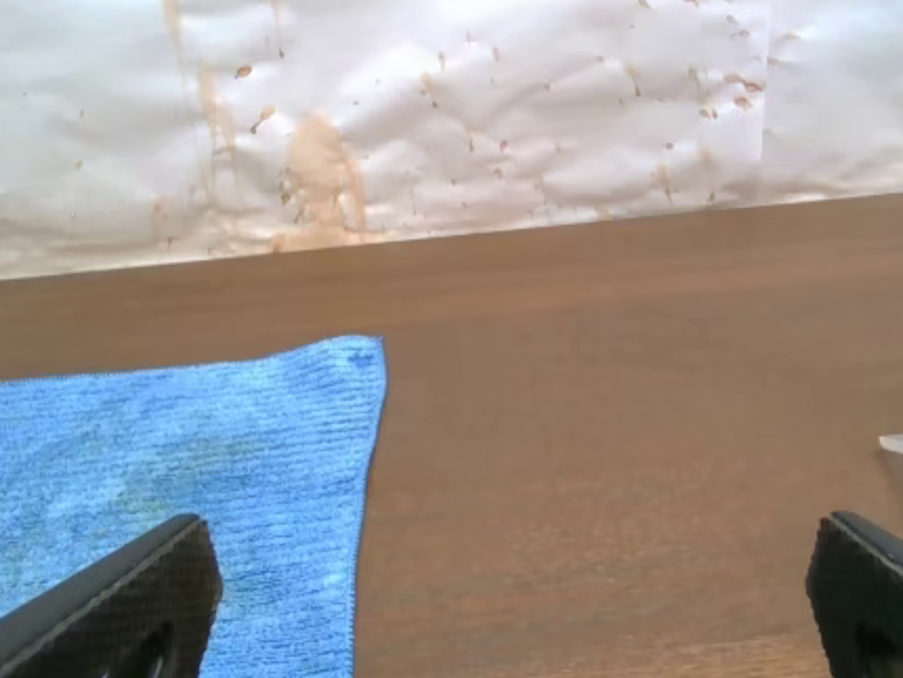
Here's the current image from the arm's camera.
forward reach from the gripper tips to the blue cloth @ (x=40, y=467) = 0.215m
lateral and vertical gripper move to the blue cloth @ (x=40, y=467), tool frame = 0.274m left, 0.181m down
